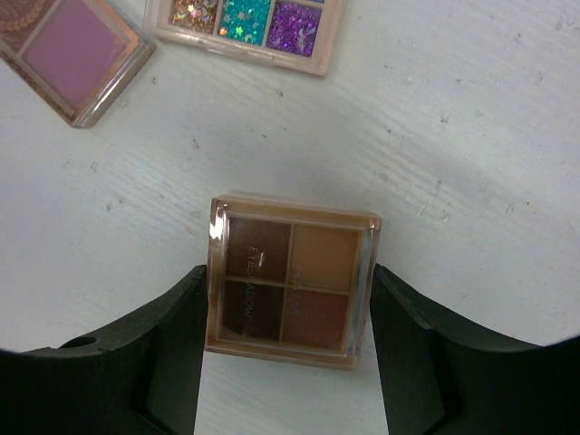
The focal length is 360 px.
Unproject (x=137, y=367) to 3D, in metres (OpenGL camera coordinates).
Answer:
(-0.032, -0.030, -0.073)

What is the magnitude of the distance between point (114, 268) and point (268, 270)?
0.074 meters

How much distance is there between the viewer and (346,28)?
0.132m

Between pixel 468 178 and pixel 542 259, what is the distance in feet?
0.150

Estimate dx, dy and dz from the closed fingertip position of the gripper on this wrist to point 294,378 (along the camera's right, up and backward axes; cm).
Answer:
(0.2, -4.9, -1.2)

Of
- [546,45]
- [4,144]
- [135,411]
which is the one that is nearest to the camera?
[135,411]

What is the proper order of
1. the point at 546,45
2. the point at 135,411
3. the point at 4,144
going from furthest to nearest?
the point at 4,144 > the point at 546,45 > the point at 135,411

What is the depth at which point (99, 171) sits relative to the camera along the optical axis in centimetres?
15.0

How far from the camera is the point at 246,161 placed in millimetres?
144

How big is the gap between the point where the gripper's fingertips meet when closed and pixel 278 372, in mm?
48

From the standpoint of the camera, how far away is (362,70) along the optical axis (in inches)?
5.28

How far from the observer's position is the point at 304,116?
0.139 meters

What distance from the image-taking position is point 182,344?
0.102 meters

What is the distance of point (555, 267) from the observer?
14.3 centimetres

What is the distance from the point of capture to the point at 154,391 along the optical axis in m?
0.082

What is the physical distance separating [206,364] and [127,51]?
137 mm

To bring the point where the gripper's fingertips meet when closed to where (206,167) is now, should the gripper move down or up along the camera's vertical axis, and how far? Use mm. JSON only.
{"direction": "up", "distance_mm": 45}

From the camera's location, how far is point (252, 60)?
13.4cm

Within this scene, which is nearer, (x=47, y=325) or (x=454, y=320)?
(x=454, y=320)

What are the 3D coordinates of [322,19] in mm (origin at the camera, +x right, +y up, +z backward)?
(10, 73, -129)

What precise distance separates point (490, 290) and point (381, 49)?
0.106 meters

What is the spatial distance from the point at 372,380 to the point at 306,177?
9.5 centimetres

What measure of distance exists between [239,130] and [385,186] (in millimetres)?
62

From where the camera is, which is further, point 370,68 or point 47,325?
point 47,325

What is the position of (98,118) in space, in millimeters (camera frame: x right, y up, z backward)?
(-81, 42, -145)

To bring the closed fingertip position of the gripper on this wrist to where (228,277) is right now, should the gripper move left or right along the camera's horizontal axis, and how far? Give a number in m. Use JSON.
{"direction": "left", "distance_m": 0.024}

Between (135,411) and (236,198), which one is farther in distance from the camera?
(236,198)
